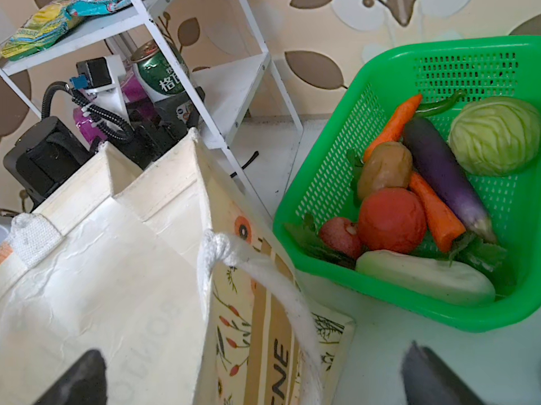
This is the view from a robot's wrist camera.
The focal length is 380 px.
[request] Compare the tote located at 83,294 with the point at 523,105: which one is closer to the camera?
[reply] The nearer one is the tote located at 83,294.
